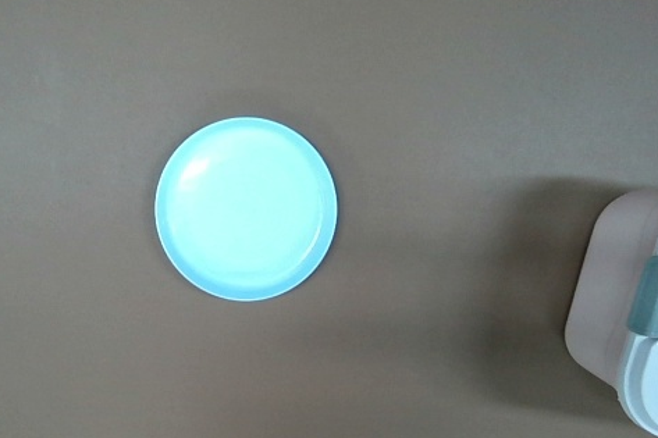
width (the round pale blue plate at pixel (x=245, y=200)) - 18.4 cm
